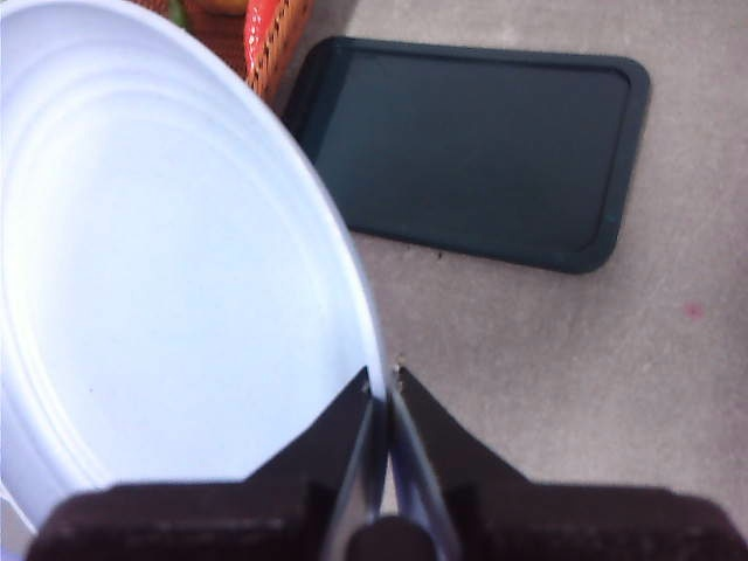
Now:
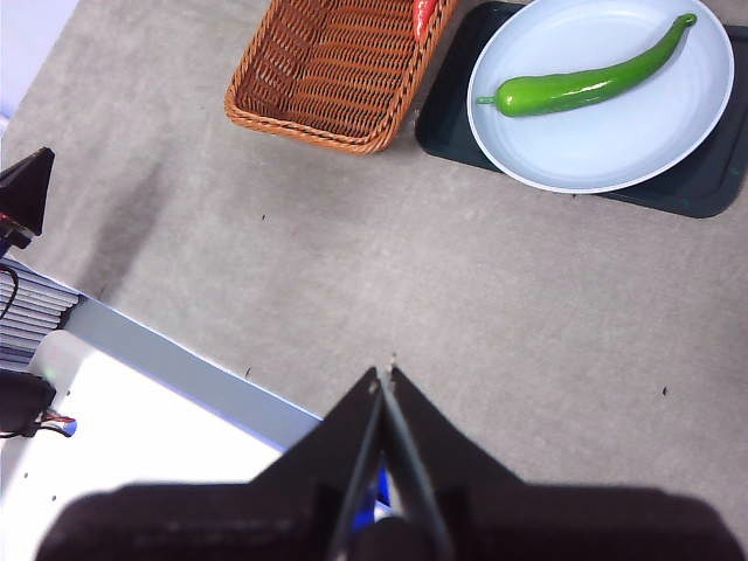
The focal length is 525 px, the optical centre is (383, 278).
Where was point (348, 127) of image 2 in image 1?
hidden
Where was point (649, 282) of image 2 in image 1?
[530, 355]
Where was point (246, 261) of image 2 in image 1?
hidden
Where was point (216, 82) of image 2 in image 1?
hidden
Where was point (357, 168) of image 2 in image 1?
hidden
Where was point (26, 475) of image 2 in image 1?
out of view
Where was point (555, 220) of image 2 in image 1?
[421, 286]
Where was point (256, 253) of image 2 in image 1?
hidden
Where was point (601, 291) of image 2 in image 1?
[479, 370]
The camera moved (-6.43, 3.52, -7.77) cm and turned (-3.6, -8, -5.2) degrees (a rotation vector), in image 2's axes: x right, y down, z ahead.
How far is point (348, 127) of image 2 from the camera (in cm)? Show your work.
Match in image 1: hidden, so can't triangulate
Estimated depth ≈ 52.5 cm
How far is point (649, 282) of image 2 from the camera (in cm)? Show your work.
Match in image 1: (530, 355)
Lens distortion: small
With the camera's turn undone = (530, 355) rotated by (3.6, 8, 5.2) degrees = (605, 341)
Disparity in y = 341 - 282 = 59 px
Pixels from centre = 341 - 278 = 63 px
Depth = (focal length × move down - pixels from centre × move ahead) / disparity = (525 × 3.52 - 63 × (-7.77)) / 59 = (1848 - (-489.51)) / 59 = 2337.51 / 59 = 39.6 cm
